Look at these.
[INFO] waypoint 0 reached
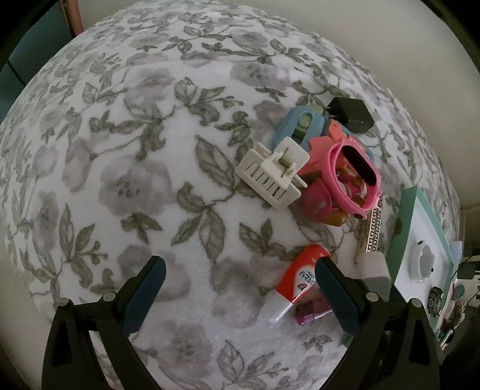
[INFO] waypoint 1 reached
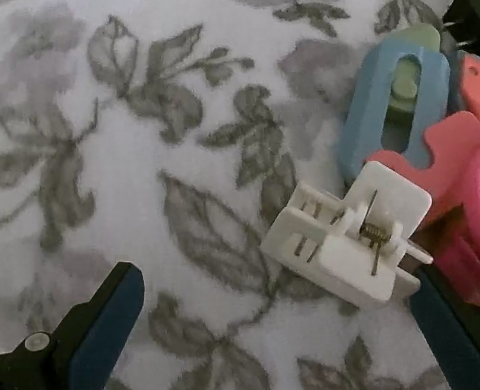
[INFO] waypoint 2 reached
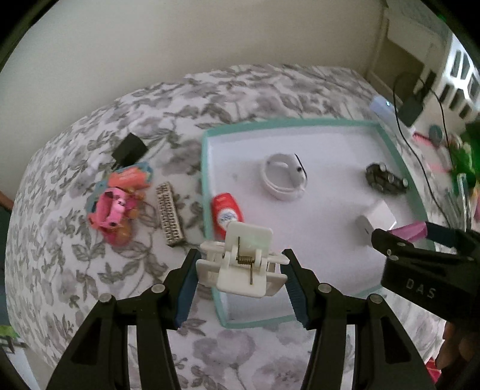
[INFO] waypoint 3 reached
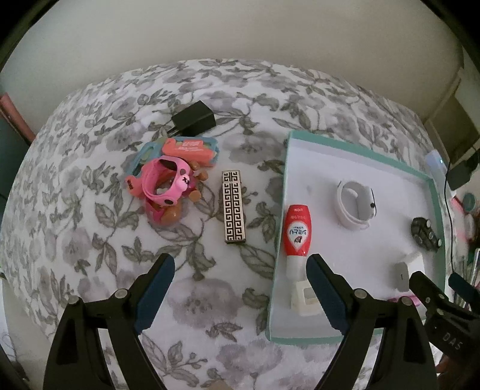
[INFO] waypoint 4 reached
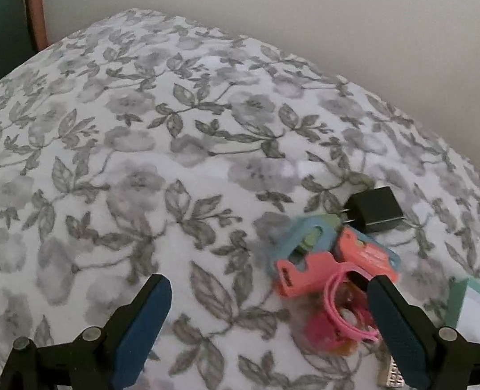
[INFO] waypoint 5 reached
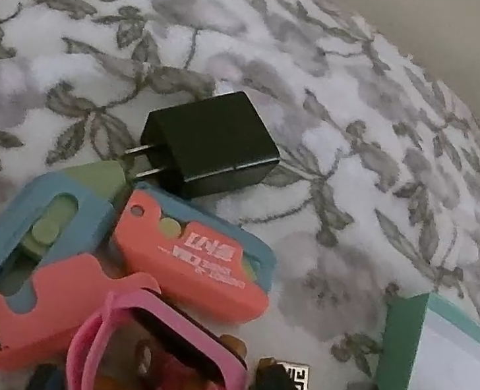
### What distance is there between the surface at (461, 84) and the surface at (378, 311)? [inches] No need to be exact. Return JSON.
{"value_in": 14}

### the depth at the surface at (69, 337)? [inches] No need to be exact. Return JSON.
{"value_in": 5}

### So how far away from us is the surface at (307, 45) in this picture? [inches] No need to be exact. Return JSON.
{"value_in": 12}

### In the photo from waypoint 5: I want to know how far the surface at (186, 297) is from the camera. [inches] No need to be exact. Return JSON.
{"value_in": 6}

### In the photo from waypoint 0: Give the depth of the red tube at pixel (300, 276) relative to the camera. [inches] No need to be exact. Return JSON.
{"value_in": 5}

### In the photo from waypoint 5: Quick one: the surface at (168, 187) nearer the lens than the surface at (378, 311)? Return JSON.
{"value": true}

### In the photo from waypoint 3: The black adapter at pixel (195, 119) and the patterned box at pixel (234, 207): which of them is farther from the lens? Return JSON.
{"value": "black adapter"}

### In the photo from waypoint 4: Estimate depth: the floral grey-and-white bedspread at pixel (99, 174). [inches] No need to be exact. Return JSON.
{"value_in": 11}

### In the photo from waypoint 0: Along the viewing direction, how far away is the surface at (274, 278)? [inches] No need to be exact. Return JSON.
{"value_in": 6}

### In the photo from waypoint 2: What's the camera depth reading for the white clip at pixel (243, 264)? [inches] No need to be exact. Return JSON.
{"value_in": 4}

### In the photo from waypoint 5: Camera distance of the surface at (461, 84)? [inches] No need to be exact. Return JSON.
{"value_in": 17}

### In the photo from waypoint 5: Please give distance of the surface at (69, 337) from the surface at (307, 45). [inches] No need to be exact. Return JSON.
{"value_in": 10}

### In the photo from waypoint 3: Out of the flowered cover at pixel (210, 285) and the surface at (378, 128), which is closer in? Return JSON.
{"value": "flowered cover at pixel (210, 285)"}

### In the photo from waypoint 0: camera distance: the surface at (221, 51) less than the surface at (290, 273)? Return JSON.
{"value": false}

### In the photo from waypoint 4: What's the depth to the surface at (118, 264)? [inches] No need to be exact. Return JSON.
{"value_in": 9}

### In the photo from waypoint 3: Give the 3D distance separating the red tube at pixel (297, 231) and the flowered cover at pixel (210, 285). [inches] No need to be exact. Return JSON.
{"value_in": 4}

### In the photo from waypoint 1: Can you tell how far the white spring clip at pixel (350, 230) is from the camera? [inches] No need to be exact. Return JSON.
{"value_in": 4}

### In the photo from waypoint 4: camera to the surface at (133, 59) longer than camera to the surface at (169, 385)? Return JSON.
{"value": true}

